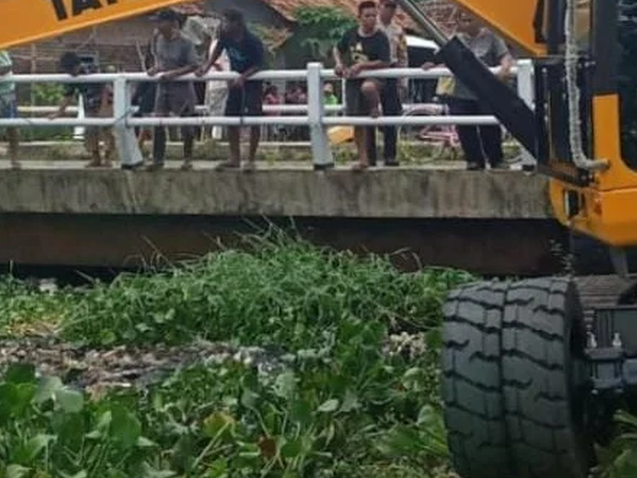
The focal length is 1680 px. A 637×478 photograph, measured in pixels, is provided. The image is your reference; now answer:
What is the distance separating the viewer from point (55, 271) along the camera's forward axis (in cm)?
1534

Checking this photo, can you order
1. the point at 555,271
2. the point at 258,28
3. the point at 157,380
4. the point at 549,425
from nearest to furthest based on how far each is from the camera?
the point at 549,425 < the point at 157,380 < the point at 555,271 < the point at 258,28

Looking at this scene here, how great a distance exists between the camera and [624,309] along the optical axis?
6.23 meters

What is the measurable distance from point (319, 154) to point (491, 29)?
6.83m

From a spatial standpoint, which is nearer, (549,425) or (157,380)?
(549,425)

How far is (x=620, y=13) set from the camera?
626cm

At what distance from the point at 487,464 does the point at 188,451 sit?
1.16 meters

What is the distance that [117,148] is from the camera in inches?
574

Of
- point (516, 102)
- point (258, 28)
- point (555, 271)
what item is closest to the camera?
point (516, 102)

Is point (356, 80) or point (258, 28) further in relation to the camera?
point (258, 28)

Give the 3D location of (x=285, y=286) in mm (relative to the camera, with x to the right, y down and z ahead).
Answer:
(-215, 311, 11082)

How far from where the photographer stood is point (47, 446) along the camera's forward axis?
19.4 ft

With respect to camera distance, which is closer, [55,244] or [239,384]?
[239,384]

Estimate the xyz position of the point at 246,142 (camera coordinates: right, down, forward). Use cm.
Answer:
(-65, -87, 1521)

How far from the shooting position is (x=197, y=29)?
60.4ft

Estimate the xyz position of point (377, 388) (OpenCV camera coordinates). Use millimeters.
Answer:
(278, 710, 7944)

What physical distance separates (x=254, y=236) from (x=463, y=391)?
25.5 feet

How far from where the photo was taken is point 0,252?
15379 millimetres

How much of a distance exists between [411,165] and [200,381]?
685 cm

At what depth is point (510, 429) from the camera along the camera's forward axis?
6.13m

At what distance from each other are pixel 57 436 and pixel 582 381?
6.36 feet

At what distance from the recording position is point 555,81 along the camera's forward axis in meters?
6.61

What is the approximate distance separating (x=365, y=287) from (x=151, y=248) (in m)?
3.97
